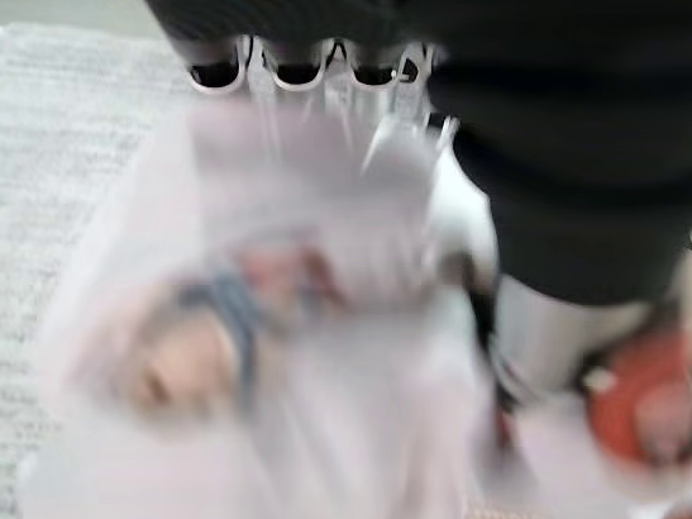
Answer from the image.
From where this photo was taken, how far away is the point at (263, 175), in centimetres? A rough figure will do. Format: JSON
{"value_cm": 15}

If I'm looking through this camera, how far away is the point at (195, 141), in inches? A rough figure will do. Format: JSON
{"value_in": 6}

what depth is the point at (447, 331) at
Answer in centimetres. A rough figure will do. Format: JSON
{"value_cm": 10}

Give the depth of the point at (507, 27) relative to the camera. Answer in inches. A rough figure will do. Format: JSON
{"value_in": 2}

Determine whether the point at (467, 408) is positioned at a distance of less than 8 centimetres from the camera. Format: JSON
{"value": false}

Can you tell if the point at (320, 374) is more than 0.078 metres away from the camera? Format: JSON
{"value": true}

